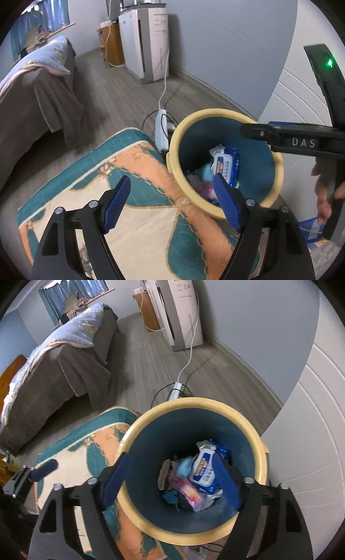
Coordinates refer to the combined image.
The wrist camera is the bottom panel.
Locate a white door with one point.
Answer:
(312, 430)

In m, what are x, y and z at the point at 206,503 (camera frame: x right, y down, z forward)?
(0.099, 0.232, 0.311)

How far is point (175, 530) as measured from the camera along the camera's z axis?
15.8 cm

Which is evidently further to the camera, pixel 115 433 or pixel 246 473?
pixel 115 433

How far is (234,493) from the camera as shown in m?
0.068

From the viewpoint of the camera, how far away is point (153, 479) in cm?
33.5

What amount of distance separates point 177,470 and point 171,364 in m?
0.656

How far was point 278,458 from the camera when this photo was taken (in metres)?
0.275

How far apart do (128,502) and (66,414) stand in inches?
39.73

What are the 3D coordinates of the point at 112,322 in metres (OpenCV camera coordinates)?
(-0.810, -1.378, 1.332)

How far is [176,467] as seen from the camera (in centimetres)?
35.6

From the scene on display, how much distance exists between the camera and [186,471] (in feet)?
1.050

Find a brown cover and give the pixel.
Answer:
(54, 377)

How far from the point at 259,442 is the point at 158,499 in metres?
0.262

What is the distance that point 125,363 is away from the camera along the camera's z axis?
934 millimetres

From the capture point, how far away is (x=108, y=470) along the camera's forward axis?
8.6cm

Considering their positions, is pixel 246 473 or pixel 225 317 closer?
pixel 246 473

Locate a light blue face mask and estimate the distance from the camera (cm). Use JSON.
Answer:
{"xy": [185, 467], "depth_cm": 32.1}

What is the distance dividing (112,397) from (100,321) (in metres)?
0.846

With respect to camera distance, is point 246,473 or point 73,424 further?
point 73,424
